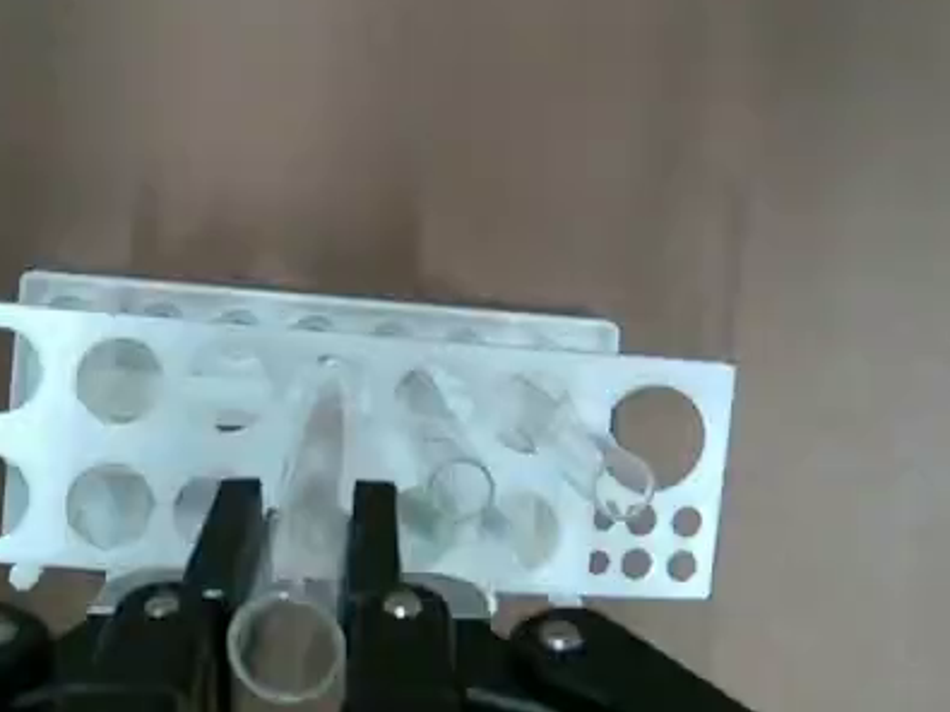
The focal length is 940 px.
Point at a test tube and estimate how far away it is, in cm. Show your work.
Pixel: (539, 422)
Edge pixels: (505, 397), (647, 504)
Size in the image = sqrt((647 - 505)^2 + (504 - 397)^2) = 178 px
Physical size ≈ 5.1 cm
Distance from the camera = focal length * physical size / size in the image = 940 * 5.1 / 178 = 26.9 cm
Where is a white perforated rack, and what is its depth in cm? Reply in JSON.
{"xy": [150, 402], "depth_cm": 25.1}
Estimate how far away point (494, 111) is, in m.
0.352
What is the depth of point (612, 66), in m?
0.356
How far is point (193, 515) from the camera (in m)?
0.252
